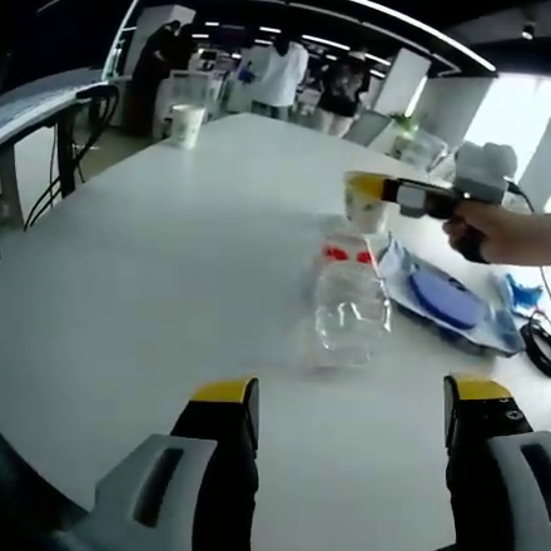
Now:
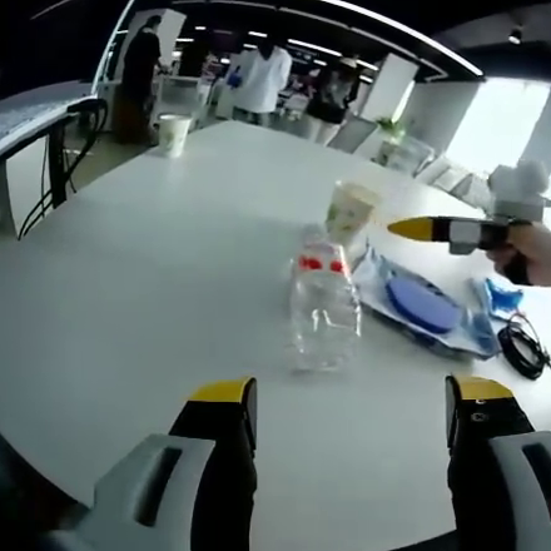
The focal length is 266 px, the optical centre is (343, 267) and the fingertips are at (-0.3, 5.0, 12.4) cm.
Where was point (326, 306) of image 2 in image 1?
[353, 299]
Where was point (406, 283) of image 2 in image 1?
[429, 277]
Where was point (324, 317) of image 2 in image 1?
[353, 311]
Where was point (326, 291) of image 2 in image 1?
[352, 283]
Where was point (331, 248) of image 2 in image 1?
[357, 239]
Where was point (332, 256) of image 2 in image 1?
[359, 247]
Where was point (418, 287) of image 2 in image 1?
[441, 281]
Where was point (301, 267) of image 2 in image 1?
[325, 258]
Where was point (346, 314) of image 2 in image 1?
[374, 308]
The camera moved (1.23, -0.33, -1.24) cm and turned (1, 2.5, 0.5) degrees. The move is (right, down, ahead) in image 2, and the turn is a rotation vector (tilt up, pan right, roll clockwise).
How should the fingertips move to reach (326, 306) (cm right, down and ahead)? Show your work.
Match in image 1: (353, 299)
Lens distortion: small
Corrected for the turn = (353, 299) rotated by (-1, -2.5, -0.5) degrees = (342, 304)
Disparity in x = 342 − 326 = 16 px
Pixels from centre = 342 − 343 = -1 px
Depth = (focal length × move right − pixels from centre × move ahead) ÷ disparity = (266 × 1.23 − (-1) × (-1.24)) ÷ 16 = (327.18 − 1.24) ÷ 16 = 325.94 ÷ 16 = 20.4 cm
Right of the camera = (x − centre x) × depth ÷ focal length = (326 − 343) × 20.4 ÷ 266 = -1.3 cm
Down from the camera = (y − centre y) × depth ÷ focal length = (306 − 267) × 20.4 ÷ 266 = 3.0 cm
From the fingertips = (right, down, depth) − fingertips = (-1.3, 3.0, 20.4) − (-0.3, 5.0, 12.4) = (-1.0, -2.0, 8.0) cm
Is that point where the fingertips would close? no
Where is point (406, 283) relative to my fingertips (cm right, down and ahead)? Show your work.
Match in image 1: (429, 277)
Lens distortion: too large to triangulate
Depth ≈ 34.9 cm
Right of the camera = (x − centre x) × depth ÷ focal length = (406 − 343) × 34.9 ÷ 266 = 8.3 cm
Down from the camera = (y − centre y) × depth ÷ focal length = (283 − 267) × 34.9 ÷ 266 = 2.1 cm
From the fingertips = (right, down, depth) − fingertips = (8.3, 2.1, 34.9) − (-0.3, 5.0, 12.4) = (8.6, -2.9, 22.5) cm
Is that point where the fingertips would close? no
